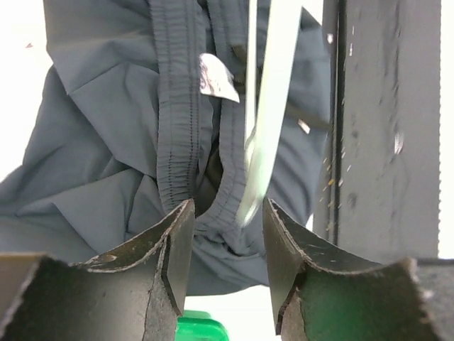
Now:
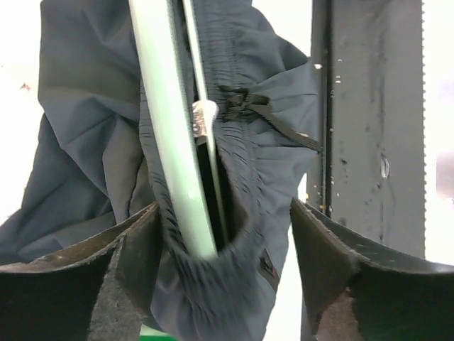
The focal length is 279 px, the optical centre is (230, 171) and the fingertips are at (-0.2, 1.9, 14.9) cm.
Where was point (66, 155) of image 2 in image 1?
[73, 105]
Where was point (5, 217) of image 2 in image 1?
[5, 174]
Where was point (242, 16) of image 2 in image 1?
out of view
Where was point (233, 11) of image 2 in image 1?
out of view
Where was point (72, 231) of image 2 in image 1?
[73, 195]
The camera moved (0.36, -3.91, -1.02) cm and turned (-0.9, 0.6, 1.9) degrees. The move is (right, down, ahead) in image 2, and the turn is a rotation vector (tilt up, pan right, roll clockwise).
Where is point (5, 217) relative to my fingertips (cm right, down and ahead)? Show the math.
Match in image 1: (5, 174)
Lens distortion: small
Without the rotation = (5, 174) rotated by (0.9, -0.6, -1.9) degrees = (0, 177)
Parallax in y = 177 - 217 = -40 px
Pixels from centre = 177 - 171 = 6 px
Depth = (focal length * move down - pixels from centre * move ahead) / parallax = (279 * (-3.91) - 6 * (-1.02)) / (-40) = (-1090.89 - (-6.12)) / (-40) = -1084.77 / (-40) = 27.1 cm
Right of the camera: about -22.3 cm
Down from the camera: about 4.5 cm
Offset = (right, down, depth) - fingertips = (-22.3, 4.5, 27.1) - (-0.2, 1.9, 14.9) = (-22.1, 2.6, 12.2) cm
Between the fingers? no
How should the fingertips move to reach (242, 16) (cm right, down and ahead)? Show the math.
Match in image 1: out of view, so can't triangulate
Depth by eye: about 27.8 cm
Right of the camera: about 1.1 cm
Down from the camera: about -15.6 cm
Offset = (right, down, depth) - fingertips = (1.1, -15.6, 27.8) - (-0.2, 1.9, 14.9) = (1.3, -17.5, 12.9) cm
Between the fingers? no
